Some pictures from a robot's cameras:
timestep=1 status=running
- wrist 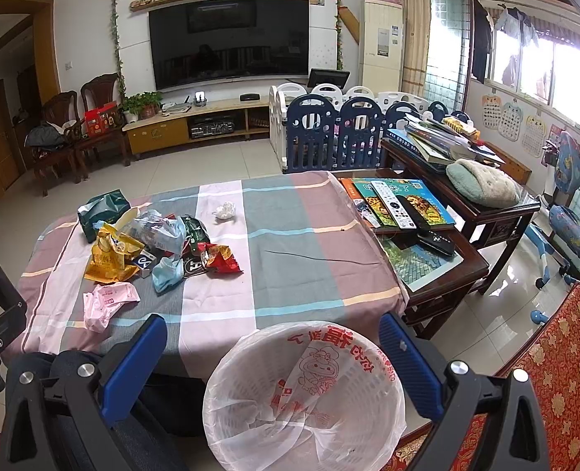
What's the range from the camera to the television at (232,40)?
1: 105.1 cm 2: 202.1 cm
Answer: 2
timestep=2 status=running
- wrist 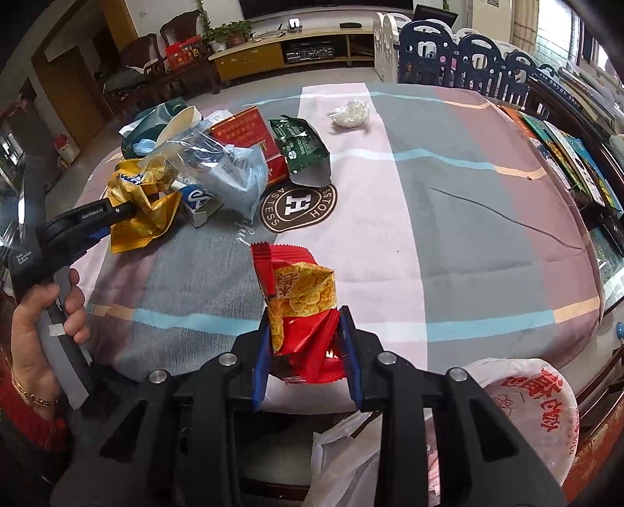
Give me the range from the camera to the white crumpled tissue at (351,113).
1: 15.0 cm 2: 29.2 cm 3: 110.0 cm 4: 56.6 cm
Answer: 2
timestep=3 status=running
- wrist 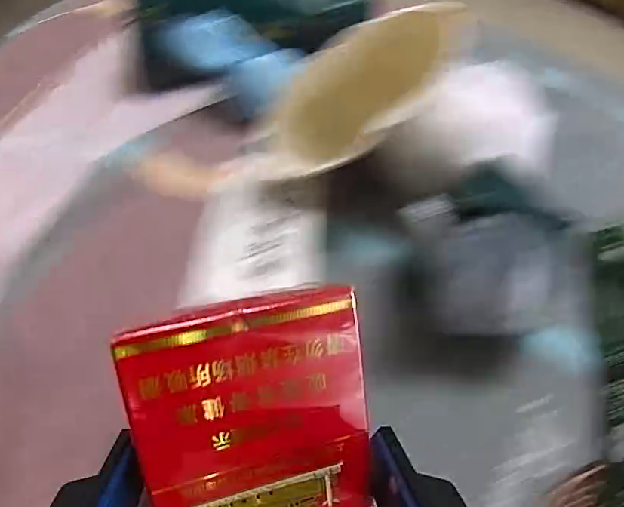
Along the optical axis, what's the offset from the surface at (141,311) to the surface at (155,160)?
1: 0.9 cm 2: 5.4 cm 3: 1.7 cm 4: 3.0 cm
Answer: 2
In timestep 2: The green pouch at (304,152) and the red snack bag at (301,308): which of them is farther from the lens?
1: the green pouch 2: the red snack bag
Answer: 1
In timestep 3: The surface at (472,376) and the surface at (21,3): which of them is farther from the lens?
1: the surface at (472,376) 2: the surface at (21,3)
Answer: 2
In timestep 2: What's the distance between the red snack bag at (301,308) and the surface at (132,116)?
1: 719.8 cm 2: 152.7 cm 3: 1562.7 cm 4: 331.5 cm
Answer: 4
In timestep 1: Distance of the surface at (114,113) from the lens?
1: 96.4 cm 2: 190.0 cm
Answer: 2
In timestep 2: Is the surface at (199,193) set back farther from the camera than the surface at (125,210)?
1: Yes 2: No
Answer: 1
